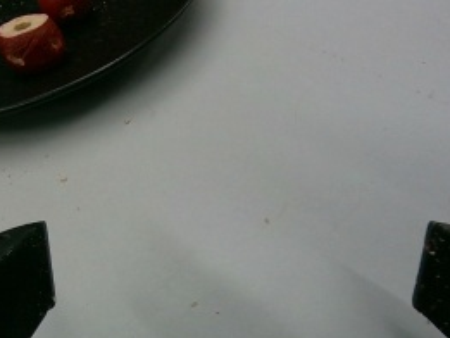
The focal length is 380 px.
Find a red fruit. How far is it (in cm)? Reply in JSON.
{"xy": [30, 38], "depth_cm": 17.3}
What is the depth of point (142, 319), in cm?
11.9
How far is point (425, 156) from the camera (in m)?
0.136
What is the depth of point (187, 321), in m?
0.117
